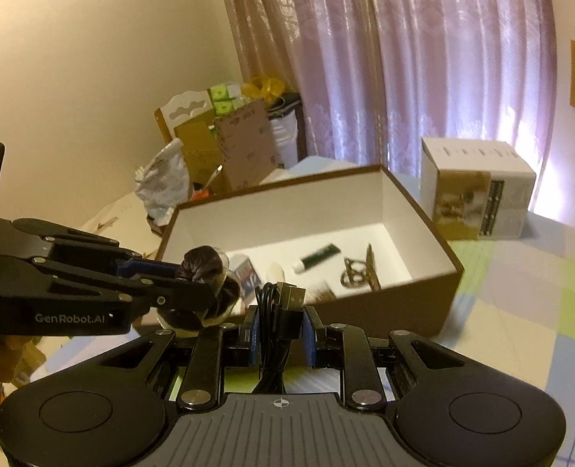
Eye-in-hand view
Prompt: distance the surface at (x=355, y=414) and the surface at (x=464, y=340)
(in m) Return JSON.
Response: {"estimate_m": 0.3}

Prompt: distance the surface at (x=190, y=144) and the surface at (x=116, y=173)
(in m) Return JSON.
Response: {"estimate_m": 0.6}

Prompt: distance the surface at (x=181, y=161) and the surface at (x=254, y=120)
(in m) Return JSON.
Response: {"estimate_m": 0.4}

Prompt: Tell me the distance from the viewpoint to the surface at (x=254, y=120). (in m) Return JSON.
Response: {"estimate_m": 1.3}

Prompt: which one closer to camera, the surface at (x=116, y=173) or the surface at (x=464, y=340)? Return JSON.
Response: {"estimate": "surface at (x=464, y=340)"}

